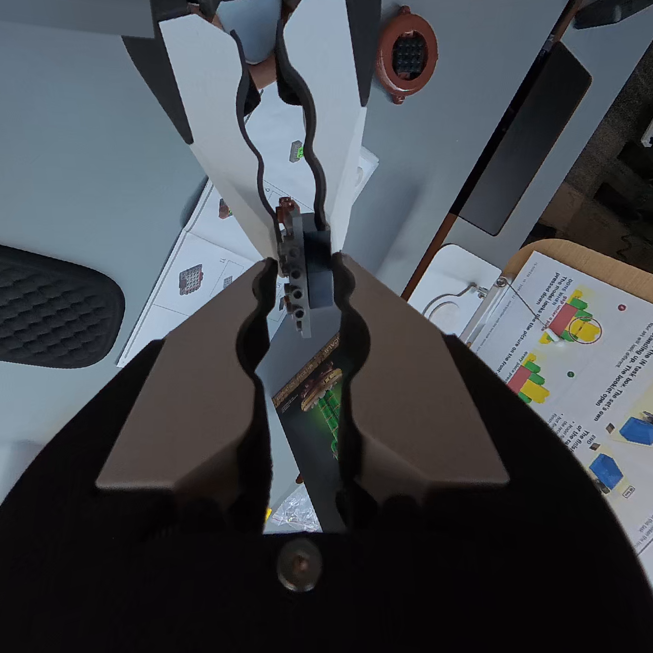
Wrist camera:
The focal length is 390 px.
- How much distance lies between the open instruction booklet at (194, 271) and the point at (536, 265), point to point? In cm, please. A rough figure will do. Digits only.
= 41
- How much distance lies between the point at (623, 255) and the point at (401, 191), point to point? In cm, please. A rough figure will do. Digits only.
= 206
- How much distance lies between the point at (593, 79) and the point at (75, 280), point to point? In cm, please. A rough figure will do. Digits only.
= 74
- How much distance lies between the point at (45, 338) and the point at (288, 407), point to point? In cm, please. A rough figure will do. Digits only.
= 32
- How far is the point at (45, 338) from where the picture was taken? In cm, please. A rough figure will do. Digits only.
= 42
